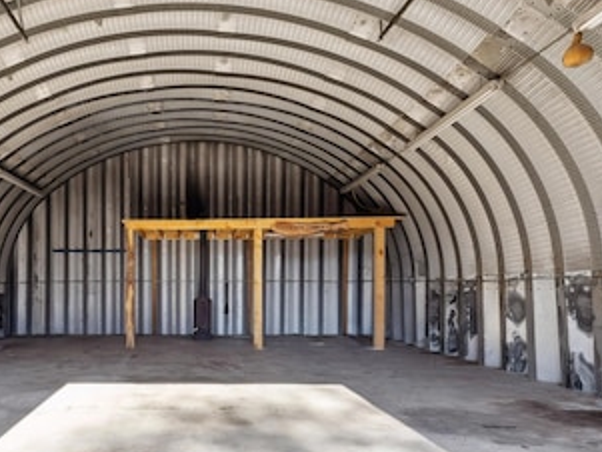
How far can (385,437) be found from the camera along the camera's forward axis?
6396 millimetres

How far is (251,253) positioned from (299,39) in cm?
931

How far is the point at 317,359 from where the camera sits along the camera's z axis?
13.2 m

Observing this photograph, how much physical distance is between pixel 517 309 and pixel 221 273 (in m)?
9.73

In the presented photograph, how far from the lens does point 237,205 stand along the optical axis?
63.4ft

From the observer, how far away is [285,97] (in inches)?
554

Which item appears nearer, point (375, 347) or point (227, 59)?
point (227, 59)

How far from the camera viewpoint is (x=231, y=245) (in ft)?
62.6

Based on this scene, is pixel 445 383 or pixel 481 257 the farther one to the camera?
pixel 481 257

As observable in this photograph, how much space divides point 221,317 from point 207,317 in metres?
0.92

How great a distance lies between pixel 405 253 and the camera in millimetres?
17686

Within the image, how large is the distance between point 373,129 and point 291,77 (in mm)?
2370

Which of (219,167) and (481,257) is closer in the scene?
(481,257)

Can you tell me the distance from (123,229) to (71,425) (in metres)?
13.1

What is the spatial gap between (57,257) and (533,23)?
1535 cm

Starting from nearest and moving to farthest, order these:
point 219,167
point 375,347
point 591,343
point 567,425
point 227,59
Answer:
point 567,425, point 591,343, point 227,59, point 375,347, point 219,167

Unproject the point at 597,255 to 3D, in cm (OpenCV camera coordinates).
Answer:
(451, 56, 998)

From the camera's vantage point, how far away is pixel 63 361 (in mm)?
11728

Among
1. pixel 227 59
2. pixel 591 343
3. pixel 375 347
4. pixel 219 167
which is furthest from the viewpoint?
pixel 219 167

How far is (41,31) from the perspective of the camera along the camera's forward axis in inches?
371

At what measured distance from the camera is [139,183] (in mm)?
18747

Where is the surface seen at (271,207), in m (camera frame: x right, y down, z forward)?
(-1.17, -0.59, 19.55)

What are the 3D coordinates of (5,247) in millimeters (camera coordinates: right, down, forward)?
(-9899, 624, 16920)
